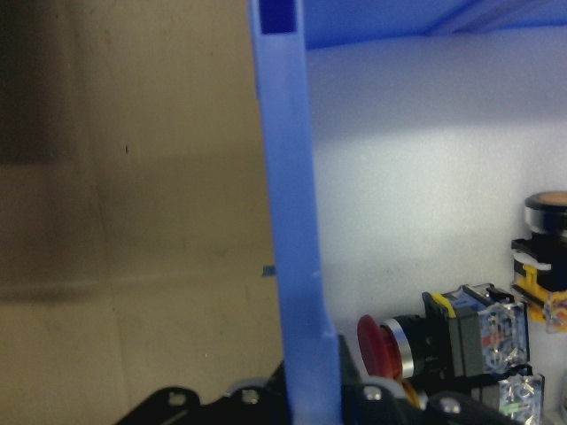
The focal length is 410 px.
Question: So how far away from us is the surface at (371, 96) in this picture (cm)? No need to be exact.
Answer: About 23 cm.

Question: Tell me if the surface at (162, 125) is farther away than the surface at (496, 343). (Y/N)
Answer: Y.

Question: Determine whether the surface at (385, 158) is located at a distance greater than 13 cm from the camera. (Y/N)
Answer: Y.

Question: Can you tell me which is farther away, the surface at (428, 66) or the surface at (107, 165)?
Answer: The surface at (107, 165).

Question: how far away is the surface at (162, 125) from the surface at (385, 158)
(Unit: cm) No need to be exact.
Answer: About 19 cm.

Question: Does the gap between the lens and the surface at (255, 231) exceed 90 cm? (Y/N)
Answer: N.

Question: I'm wondering how far the surface at (371, 96) is from the surface at (428, 66). (Unit: cm) No need to be exact.
Answer: About 4 cm.

